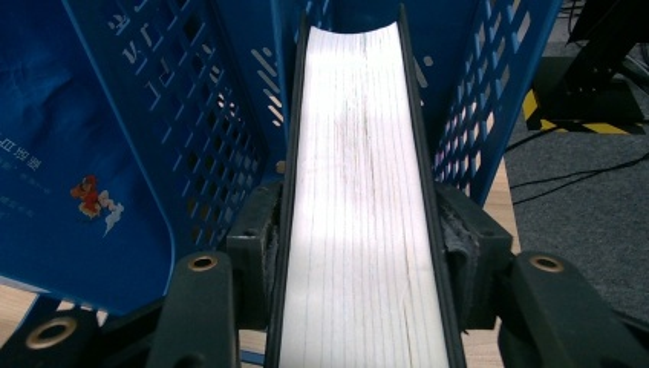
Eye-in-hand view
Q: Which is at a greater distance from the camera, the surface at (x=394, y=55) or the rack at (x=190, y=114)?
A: rack at (x=190, y=114)
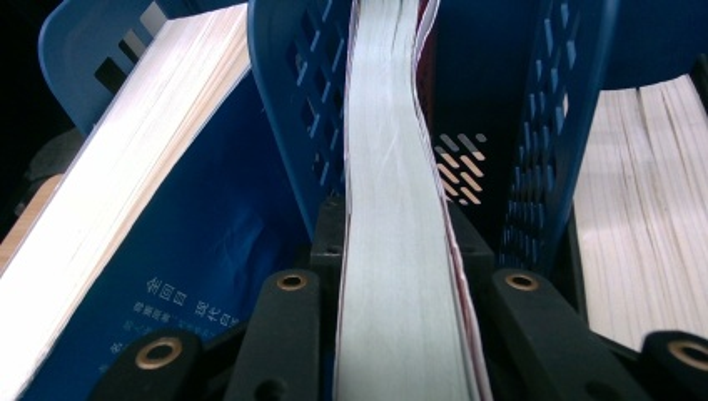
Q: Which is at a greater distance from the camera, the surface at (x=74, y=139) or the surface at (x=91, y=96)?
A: surface at (x=74, y=139)
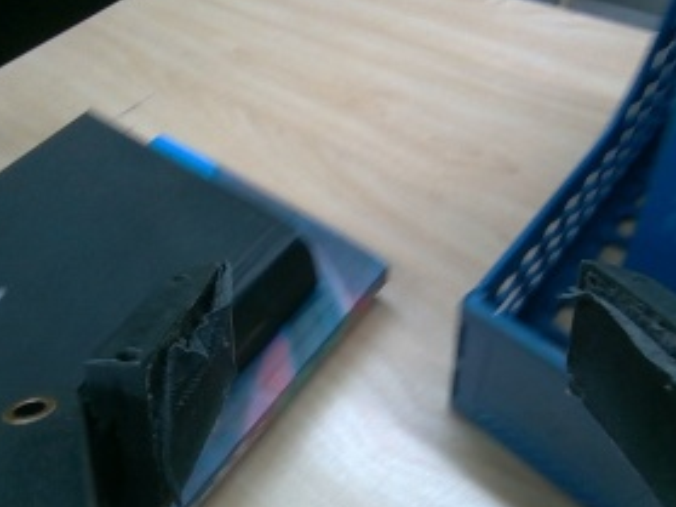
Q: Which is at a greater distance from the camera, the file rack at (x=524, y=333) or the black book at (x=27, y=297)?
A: black book
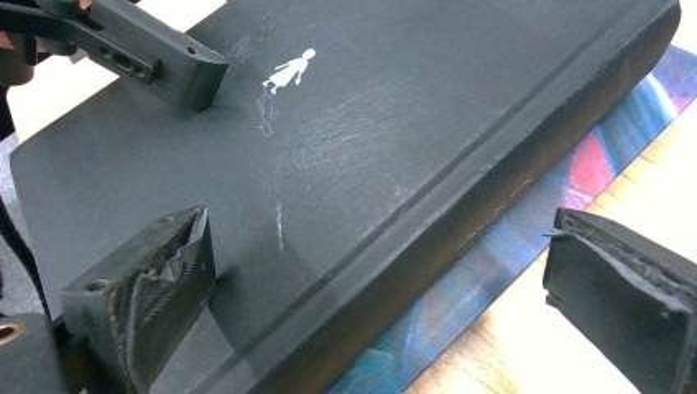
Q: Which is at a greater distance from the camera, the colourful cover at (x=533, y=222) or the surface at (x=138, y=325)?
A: colourful cover at (x=533, y=222)
